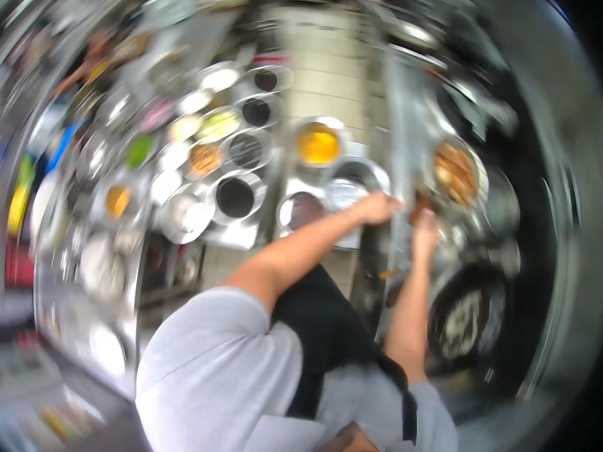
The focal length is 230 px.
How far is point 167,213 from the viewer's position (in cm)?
65.4

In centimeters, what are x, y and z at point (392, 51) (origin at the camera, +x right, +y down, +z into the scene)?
(56.0, -97.0, 96.1)

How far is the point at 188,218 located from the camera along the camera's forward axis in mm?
732

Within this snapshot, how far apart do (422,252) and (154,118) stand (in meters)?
1.02

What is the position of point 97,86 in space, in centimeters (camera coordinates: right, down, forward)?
(-104.6, -73.8, 67.5)

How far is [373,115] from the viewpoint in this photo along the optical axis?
1.52 meters

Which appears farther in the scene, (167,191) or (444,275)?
(444,275)

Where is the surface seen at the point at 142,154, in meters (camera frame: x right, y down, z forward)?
(-0.602, -0.274, 0.698)

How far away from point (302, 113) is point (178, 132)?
1080 millimetres

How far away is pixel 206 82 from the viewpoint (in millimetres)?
729

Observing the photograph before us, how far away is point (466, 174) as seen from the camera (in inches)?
26.03

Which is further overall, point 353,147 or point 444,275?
point 353,147

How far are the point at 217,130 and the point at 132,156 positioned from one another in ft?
1.20

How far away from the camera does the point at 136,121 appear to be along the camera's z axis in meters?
0.69

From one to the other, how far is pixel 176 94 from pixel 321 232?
2.714ft

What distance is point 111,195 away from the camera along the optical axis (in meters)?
0.65

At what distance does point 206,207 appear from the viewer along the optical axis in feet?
2.27

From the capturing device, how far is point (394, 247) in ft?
2.63

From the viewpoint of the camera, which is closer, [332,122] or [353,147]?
[332,122]

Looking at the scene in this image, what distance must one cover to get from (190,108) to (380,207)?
748 mm

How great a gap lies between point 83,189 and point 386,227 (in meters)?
1.29
